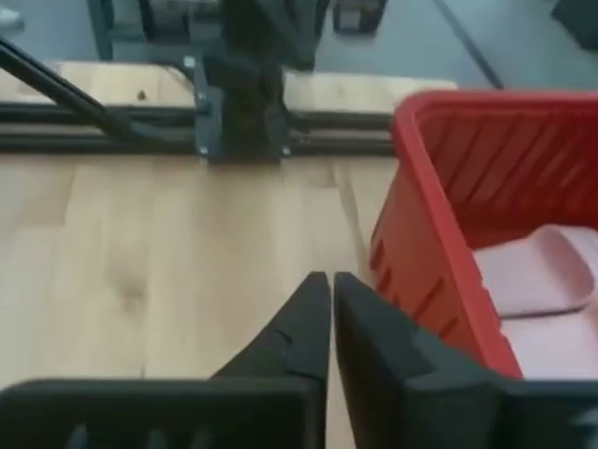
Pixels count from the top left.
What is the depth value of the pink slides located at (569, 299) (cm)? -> The camera is 45.6 cm from the pink slides located at (569, 299).
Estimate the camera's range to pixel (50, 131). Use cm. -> Maybe 53.7 cm.
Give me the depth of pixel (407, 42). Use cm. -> I'd estimate 247.4 cm.
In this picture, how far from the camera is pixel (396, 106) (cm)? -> Around 36.3 cm.
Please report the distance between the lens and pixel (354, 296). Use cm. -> Estimated at 9.1 cm.
